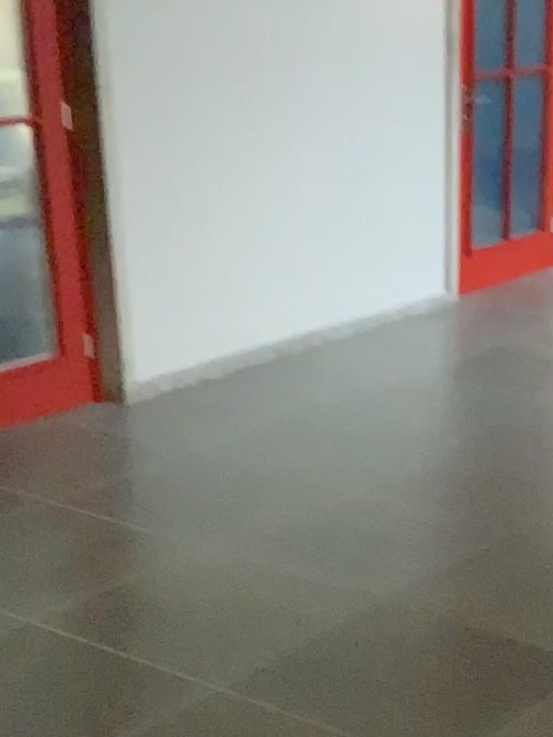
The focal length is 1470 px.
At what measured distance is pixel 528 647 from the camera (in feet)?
12.0

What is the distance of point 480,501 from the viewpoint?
4.72 m

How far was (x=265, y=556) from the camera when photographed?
14.2 ft

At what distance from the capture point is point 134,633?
151 inches
